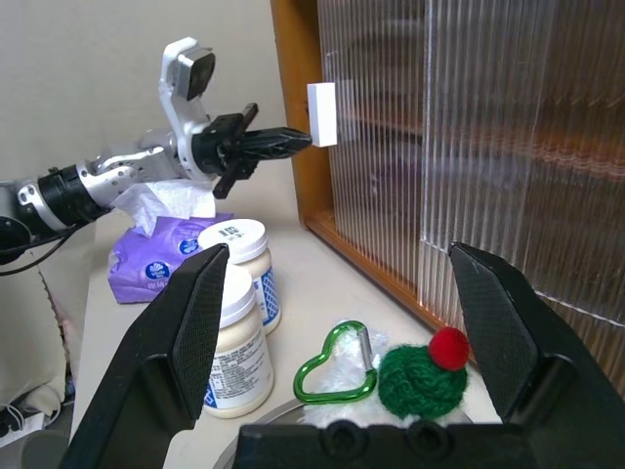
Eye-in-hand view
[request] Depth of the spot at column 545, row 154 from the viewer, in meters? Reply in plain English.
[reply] The spot at column 545, row 154 lies at roughly 0.192 m from the camera.
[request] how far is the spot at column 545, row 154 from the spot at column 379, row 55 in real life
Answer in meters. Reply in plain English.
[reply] Measured in 3D, the distance from the spot at column 379, row 55 to the spot at column 545, row 154 is 0.145 m.
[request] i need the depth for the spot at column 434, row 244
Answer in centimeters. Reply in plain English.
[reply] The camera is separated from the spot at column 434, row 244 by 28.7 cm.
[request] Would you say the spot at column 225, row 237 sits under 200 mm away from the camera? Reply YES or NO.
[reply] NO
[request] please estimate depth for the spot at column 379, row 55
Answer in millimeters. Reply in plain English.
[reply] The spot at column 379, row 55 appears at a camera distance of 283 mm.
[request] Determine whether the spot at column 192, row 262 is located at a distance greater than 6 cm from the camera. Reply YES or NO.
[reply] YES
